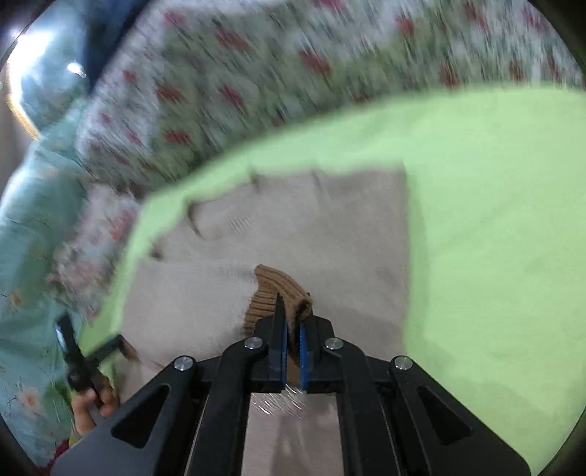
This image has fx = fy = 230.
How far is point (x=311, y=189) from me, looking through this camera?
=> 0.237 m.
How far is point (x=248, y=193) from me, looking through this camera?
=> 0.294 m.
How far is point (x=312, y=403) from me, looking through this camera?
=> 0.145 m.
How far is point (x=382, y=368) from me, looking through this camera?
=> 0.065 m.
